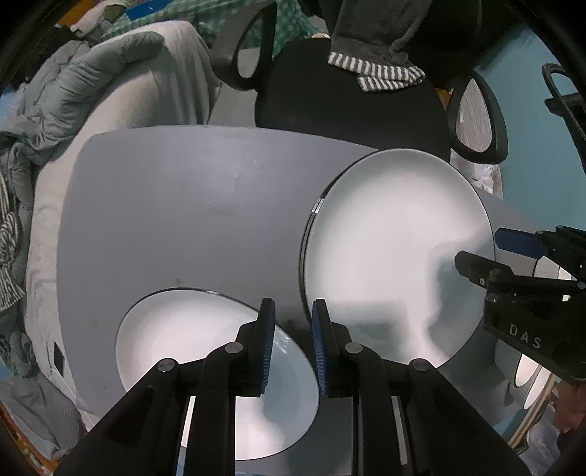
What is the depth value of the grey striped cloth at 377,73? (Unit: centimeters) Digits only.
Answer:
38.8
Let me know the depth of the smaller white plate at 197,348. (Unit: centimeters) Digits only.
Answer:
15.9
In this picture, how far from the camera is the black office chair at 348,103? (Unit: centimeters) Digits only.
Answer:
39.8
